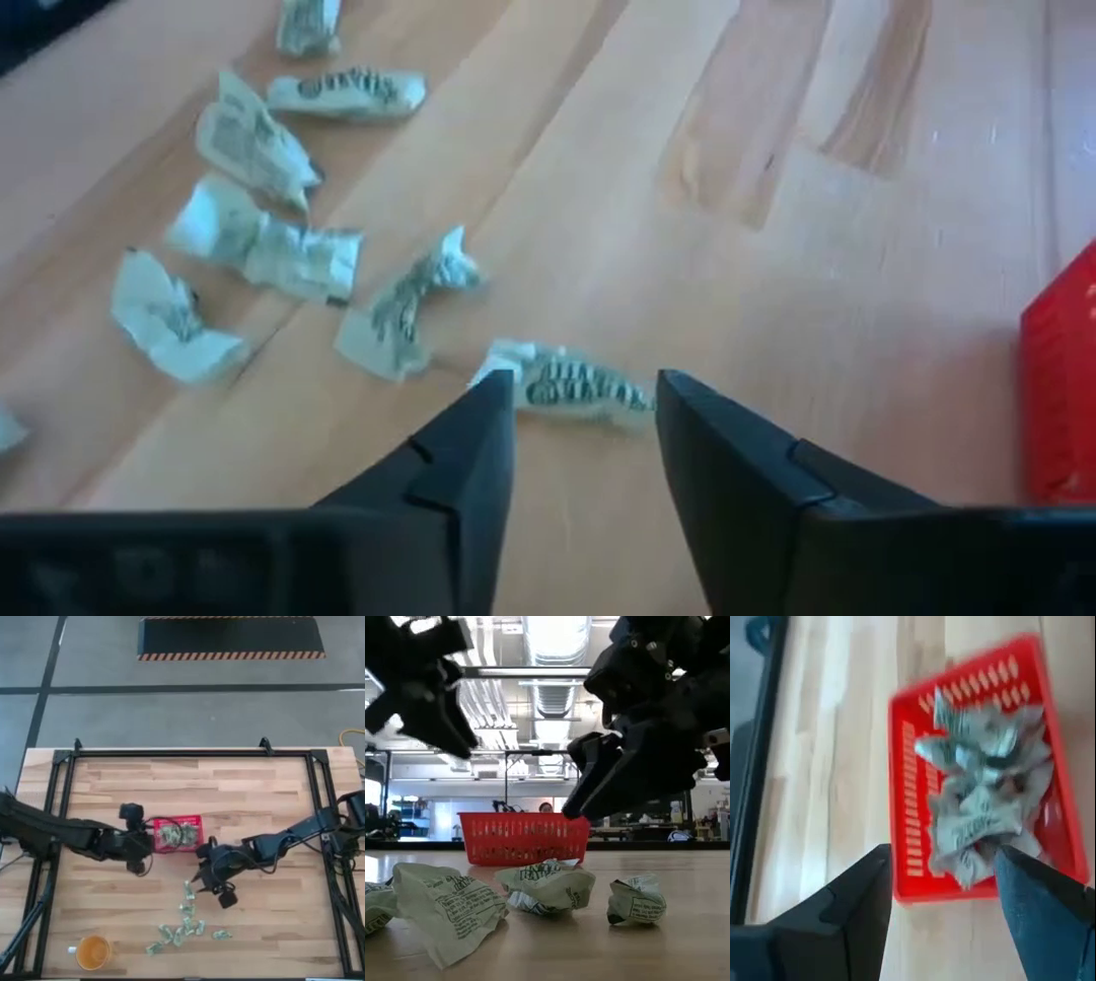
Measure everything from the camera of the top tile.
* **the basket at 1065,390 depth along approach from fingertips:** 34 millimeters
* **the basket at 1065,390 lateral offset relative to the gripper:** 128 millimeters to the right
